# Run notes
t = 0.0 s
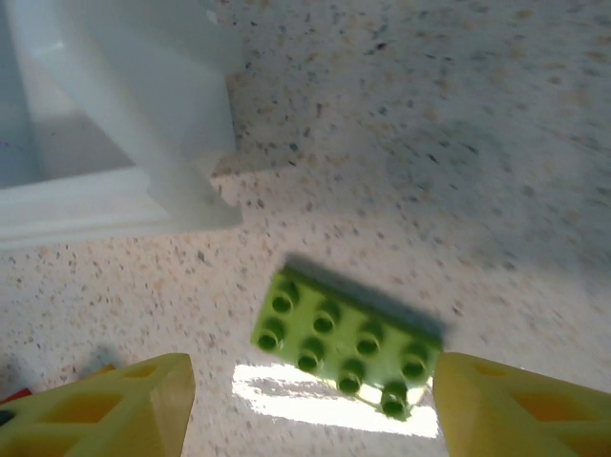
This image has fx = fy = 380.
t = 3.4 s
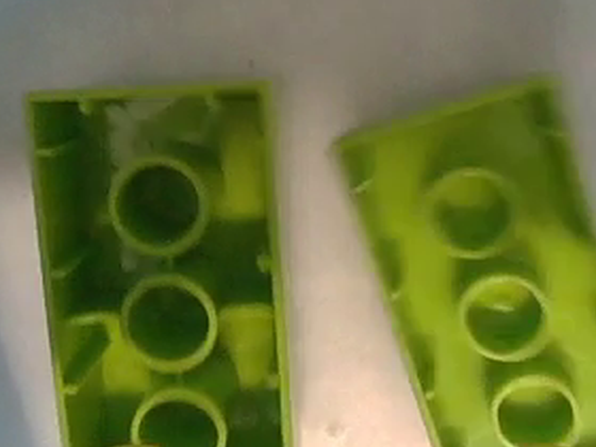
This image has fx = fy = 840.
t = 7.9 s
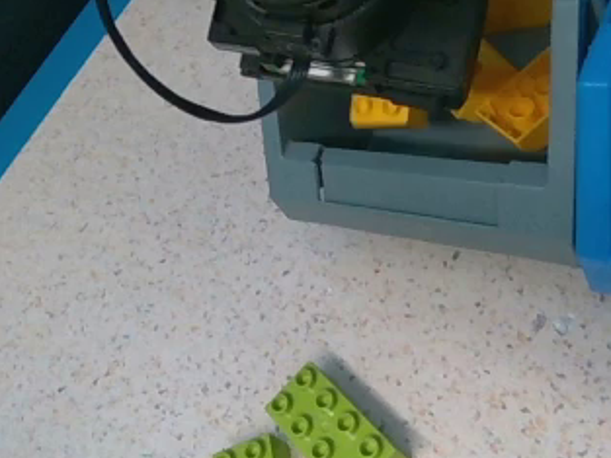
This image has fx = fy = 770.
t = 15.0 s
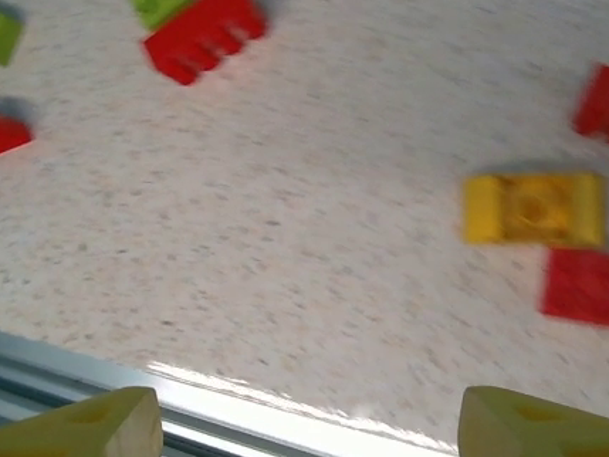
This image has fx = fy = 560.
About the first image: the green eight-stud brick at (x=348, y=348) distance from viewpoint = 5.1 inches.
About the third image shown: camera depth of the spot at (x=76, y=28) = 26.8 inches.
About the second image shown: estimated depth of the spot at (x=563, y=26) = 5.0 inches.
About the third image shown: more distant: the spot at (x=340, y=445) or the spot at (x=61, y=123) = The spot at (x=61, y=123).
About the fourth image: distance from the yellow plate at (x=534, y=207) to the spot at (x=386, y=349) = 3.9 inches.
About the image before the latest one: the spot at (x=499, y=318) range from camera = 13.6 inches.
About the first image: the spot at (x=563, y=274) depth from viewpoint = 4.5 inches.
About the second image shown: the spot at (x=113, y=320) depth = 4.5 inches.
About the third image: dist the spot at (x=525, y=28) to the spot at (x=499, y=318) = 6.7 inches.
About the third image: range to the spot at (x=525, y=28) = 16.5 inches.
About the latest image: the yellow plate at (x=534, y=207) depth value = 9.7 inches.
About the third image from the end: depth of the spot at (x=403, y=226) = 4.9 inches.
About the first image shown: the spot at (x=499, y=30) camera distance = 4.3 inches.
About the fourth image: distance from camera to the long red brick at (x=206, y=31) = 11.2 inches.
